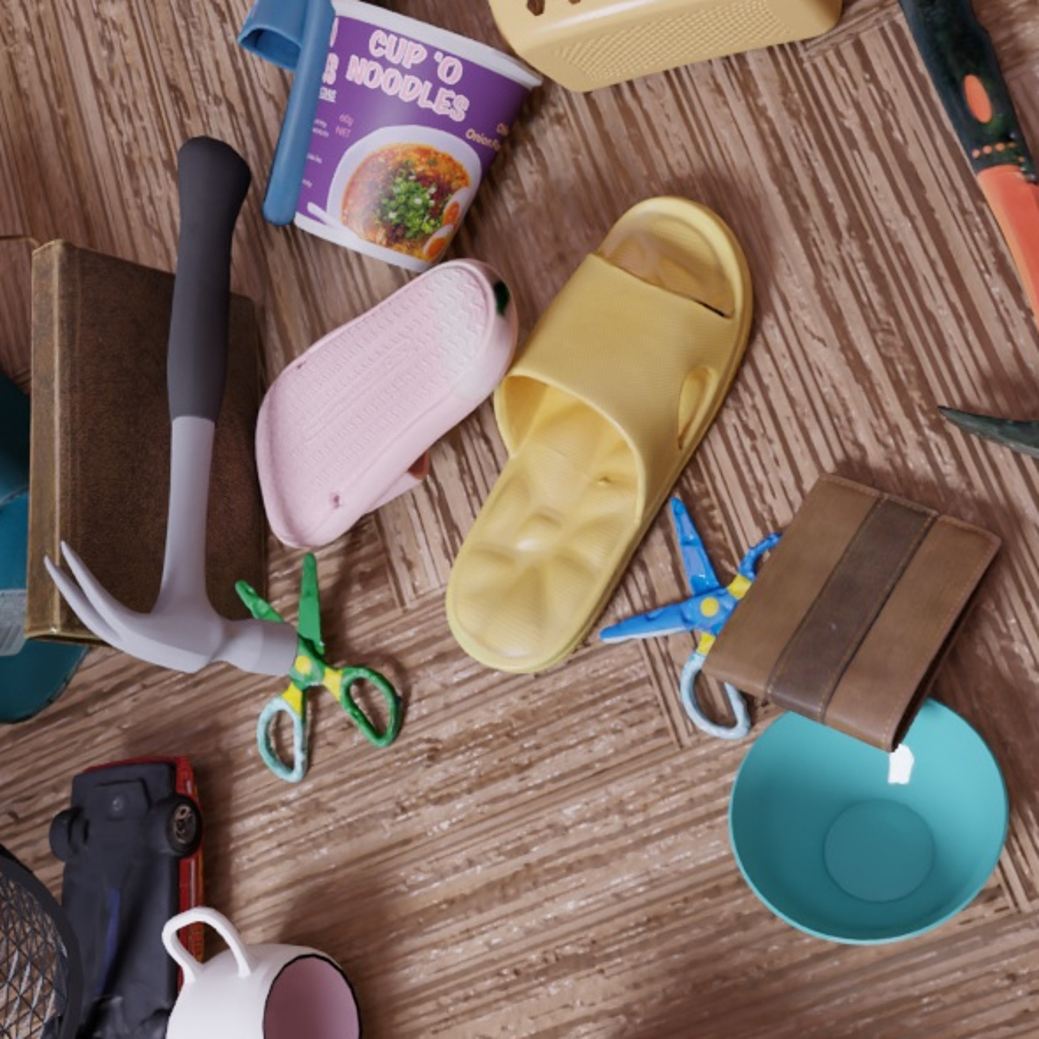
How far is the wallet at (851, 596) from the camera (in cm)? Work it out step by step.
Edges: (900, 497), (790, 712)
Actual size across the view ≈ 11.2 cm
Size in the image = √((900 - 790)² + (712 - 497)²) = 242 px
Focal length ≈ 1610 px
Distance from the camera = focal length × actual size / size in the image = 1610 × 11.2 / 242 = 74.5 cm
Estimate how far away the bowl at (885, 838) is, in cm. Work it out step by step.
Edges: (727, 822), (1008, 822)
Actual size across the view ≈ 12.6 cm
Size in the image = 1008 - 727 = 281 px
Distance from the camera = focal length × actual size / size in the image = 1610 × 12.6 / 281 = 72.2 cm
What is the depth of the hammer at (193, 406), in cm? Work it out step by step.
Edges: (196, 138), (250, 674)
Actual size across the view ≈ 28.7 cm
Size in the image = √((250 - 196)² + (674 - 138)²) = 539 px
Distance from the camera = focal length × actual size / size in the image = 1610 × 28.7 / 539 = 85.7 cm
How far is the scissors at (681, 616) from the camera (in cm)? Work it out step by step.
Edges: (775, 533), (702, 732)
Actual size across the view ≈ 10.5 cm
Size in the image = √((775 - 702)² + (732 - 533)²) = 212 px
Distance from the camera = focal length × actual size / size in the image = 1610 × 10.5 / 212 = 79.7 cm
